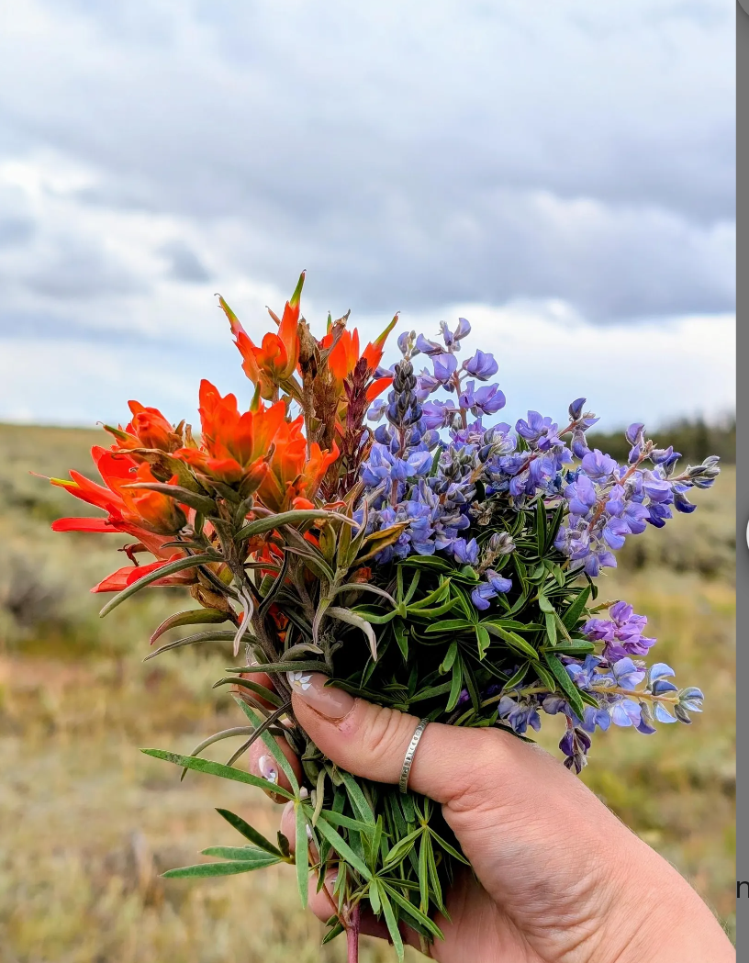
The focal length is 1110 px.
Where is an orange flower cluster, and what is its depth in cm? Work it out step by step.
Location: (231, 443)
Edges: (55, 530), (396, 319)
Apparent span = sqrt((396 - 55)**2 + (530 - 319)**2) = 401 px
Real span ~ 10.1 cm
Depth = focal length * real span / apparent span = 1110 * 10.1 / 401 = 28.0 cm
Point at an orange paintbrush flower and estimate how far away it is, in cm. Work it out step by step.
Location: (122, 501)
Edges: (51, 478), (181, 527)
Apparent span = sqrt((181 - 51)**2 + (527 - 478)**2) = 139 px
Real span ~ 3.6 cm
Depth = focal length * real span / apparent span = 1110 * 3.6 / 139 = 28.7 cm
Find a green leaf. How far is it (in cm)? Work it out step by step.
Location: (216, 770)
Edges: (140, 749), (293, 798)
Apparent span = sqrt((293 - 140)**2 + (798 - 749)**2) = 161 px
Real span ~ 4.3 cm
Depth = focal length * real span / apparent span = 1110 * 4.3 / 161 = 29.6 cm
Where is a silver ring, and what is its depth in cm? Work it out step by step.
Location: (411, 755)
Edges: (400, 790), (422, 720)
Apparent span = sqrt((422 - 400)**2 + (790 - 720)**2) = 73 px
Real span ~ 2.1 cm
Depth = focal length * real span / apparent span = 1110 * 2.1 / 73 = 31.9 cm
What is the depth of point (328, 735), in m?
0.315
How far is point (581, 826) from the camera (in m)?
0.335
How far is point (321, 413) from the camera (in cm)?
30.3
